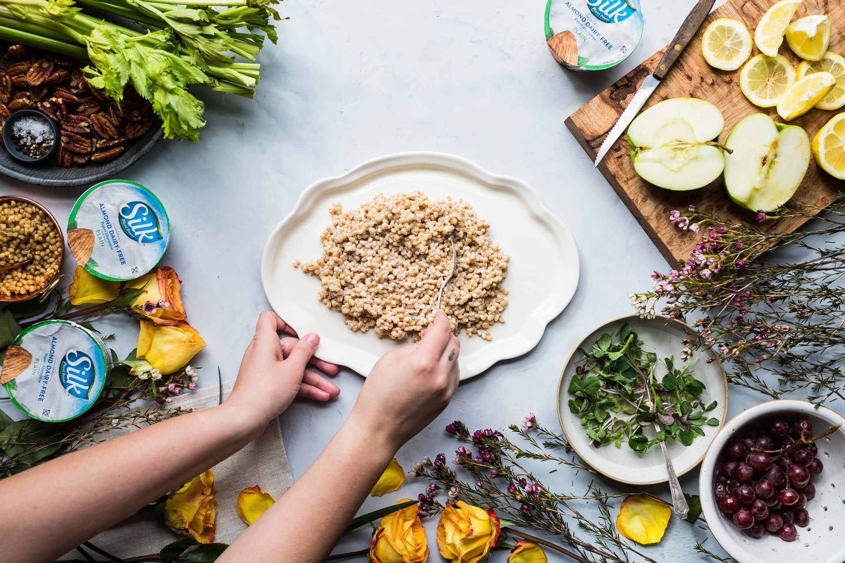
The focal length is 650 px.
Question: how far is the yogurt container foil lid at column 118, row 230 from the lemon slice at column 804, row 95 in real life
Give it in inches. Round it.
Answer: Roughly 23 inches

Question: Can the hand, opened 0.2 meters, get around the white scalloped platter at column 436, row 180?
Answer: No

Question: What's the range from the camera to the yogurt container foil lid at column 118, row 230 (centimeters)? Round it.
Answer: Roughly 56 centimeters

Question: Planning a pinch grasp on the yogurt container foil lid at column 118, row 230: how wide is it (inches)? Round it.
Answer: Roughly 3 inches

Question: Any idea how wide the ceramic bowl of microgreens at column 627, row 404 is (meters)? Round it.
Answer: Roughly 0.15 meters

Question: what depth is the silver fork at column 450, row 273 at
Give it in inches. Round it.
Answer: Roughly 23 inches

